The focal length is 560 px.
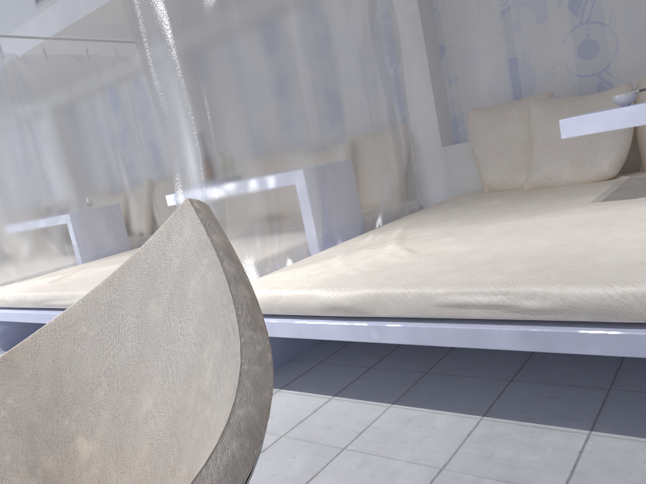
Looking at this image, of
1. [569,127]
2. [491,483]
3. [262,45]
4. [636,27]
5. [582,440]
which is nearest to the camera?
[491,483]

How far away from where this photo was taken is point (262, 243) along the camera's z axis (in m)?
2.26

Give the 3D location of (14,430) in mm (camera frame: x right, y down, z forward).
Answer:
(-587, 359, 1064)

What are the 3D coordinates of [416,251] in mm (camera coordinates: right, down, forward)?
(316, 33, 1903)

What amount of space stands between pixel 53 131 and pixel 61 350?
10.6ft

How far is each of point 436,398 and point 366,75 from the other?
190 centimetres

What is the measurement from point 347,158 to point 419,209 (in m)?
1.01

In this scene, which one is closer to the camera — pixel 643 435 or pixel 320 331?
pixel 643 435

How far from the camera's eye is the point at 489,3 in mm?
3308

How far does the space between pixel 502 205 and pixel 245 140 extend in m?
1.23

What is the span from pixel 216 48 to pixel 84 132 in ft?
7.61

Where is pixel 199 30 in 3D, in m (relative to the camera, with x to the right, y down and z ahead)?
(-0.47, -0.80, 2.12)

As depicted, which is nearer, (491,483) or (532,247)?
(491,483)

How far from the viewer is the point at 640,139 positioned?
2752 mm

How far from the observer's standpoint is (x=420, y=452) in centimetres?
144

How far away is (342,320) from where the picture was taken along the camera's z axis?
1671 millimetres

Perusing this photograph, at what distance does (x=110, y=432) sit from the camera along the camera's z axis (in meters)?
0.98

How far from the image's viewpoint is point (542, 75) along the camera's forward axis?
3230mm

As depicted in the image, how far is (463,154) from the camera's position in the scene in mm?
3418

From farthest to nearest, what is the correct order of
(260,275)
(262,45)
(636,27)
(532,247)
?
(636,27)
(262,45)
(260,275)
(532,247)

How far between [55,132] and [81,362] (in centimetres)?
329

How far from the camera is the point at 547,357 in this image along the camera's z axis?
1.84 m

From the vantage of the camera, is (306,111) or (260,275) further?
(306,111)
